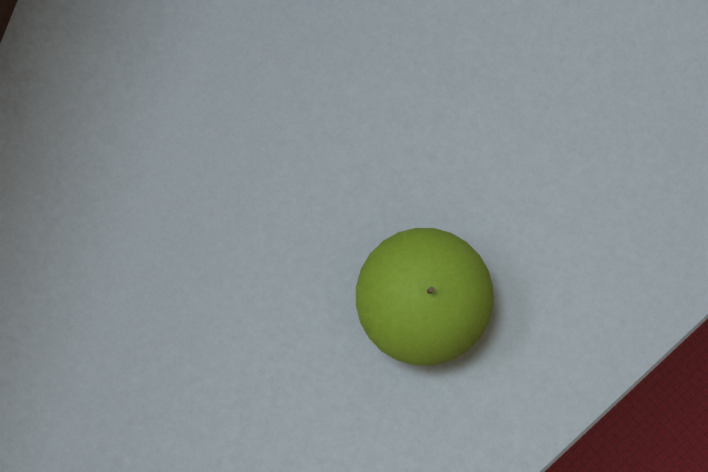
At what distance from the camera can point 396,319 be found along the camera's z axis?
0.430m

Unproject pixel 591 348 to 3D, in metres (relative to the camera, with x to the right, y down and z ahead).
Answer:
(0.122, 0.058, 0.485)

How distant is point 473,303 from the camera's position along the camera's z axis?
43.2 centimetres

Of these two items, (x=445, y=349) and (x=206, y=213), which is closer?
(x=445, y=349)

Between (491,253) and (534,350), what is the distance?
0.054m

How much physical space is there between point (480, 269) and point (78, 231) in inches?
8.22

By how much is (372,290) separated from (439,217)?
76 mm

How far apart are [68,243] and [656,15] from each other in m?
0.335

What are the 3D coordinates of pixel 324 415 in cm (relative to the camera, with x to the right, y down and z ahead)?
(-1.5, 9.1, 47.9)

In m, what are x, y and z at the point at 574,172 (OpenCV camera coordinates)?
(0.116, -0.033, 0.498)

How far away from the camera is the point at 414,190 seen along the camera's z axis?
49.6 centimetres

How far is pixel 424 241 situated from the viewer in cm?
43.9

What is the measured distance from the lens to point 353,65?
50.6 cm

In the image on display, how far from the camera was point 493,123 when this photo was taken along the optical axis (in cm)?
50.2

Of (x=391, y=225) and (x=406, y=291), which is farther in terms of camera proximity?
(x=391, y=225)

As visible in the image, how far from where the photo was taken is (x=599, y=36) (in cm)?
50.9

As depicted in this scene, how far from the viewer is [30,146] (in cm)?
49.8

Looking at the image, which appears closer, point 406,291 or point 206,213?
point 406,291

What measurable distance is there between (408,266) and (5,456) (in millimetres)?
226

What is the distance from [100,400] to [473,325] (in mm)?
193

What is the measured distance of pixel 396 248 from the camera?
0.440 metres
